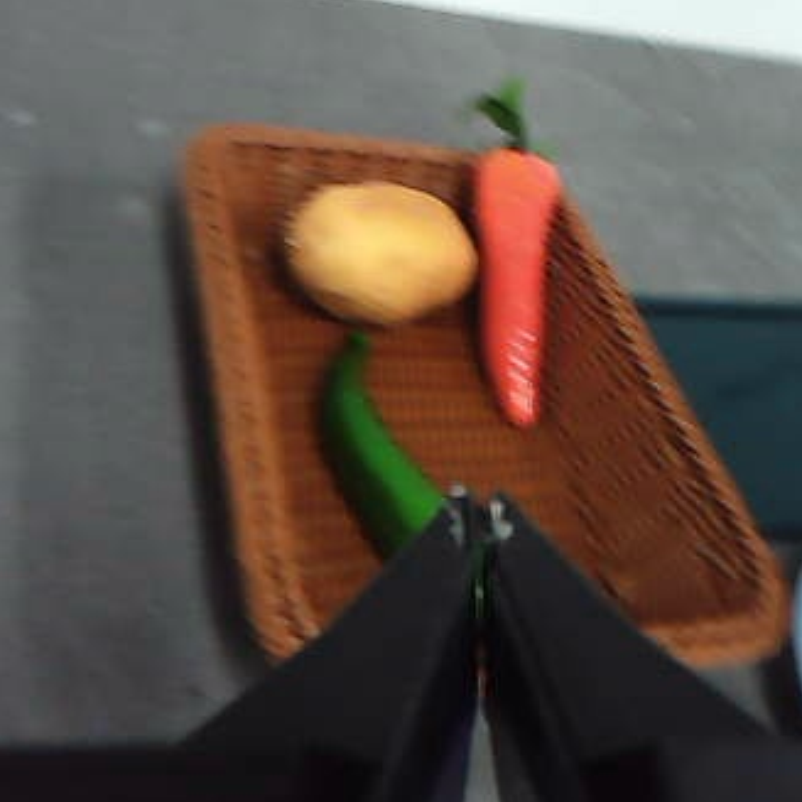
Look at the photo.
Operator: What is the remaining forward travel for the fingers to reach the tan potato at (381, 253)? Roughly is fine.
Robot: The tan potato at (381, 253) is 0.34 meters ahead.
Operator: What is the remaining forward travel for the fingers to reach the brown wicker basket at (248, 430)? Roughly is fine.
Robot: The brown wicker basket at (248, 430) is 0.23 meters ahead.
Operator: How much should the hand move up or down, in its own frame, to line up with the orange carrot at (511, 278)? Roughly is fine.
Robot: The TCP, moving up or down in gripper coordinates to center on the orange carrot at (511, 278), needs to go 0.10 meters down.
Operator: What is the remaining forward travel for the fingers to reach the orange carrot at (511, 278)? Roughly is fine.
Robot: The orange carrot at (511, 278) is 0.37 meters ahead.
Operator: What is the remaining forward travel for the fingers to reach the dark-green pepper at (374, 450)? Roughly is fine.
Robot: The dark-green pepper at (374, 450) is 0.26 meters ahead.
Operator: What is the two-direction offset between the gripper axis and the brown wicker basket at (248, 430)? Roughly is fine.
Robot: In the tool frame, pointing the fingers straight at the brown wicker basket at (248, 430) calls for a shift of 0.08 meters left and 0.10 meters down.
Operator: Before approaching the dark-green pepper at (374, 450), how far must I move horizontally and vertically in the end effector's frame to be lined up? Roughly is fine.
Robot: The sideways and vertical offset from the gripper's axis to the dark-green pepper at (374, 450) is 0.04 meters left and 0.13 meters down.
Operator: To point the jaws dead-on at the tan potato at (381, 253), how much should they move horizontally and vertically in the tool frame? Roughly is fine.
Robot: The alignment correction needed for the tan potato at (381, 253) in the tool frame is 0.04 meters left and 0.07 meters down.
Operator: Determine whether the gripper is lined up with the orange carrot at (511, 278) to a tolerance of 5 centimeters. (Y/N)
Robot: N
